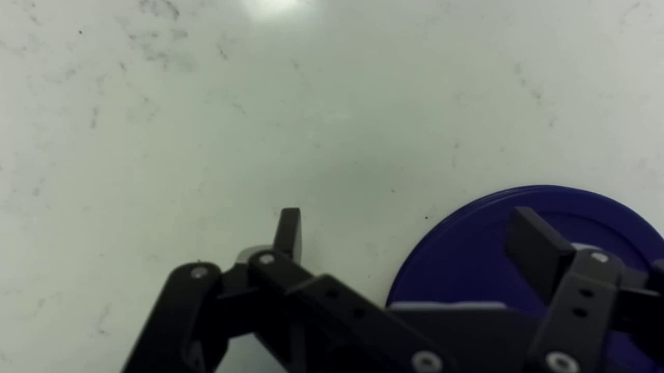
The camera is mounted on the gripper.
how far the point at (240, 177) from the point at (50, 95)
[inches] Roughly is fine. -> Best guess: 4 inches.
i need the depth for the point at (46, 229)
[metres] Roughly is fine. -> Somewhere near 0.21 metres.
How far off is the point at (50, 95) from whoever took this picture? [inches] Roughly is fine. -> Approximately 8 inches.
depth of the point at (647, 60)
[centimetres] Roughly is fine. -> Roughly 22 centimetres from the viewpoint.
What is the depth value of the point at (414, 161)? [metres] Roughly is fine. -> Roughly 0.22 metres from the viewpoint.
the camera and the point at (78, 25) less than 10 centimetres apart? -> No.
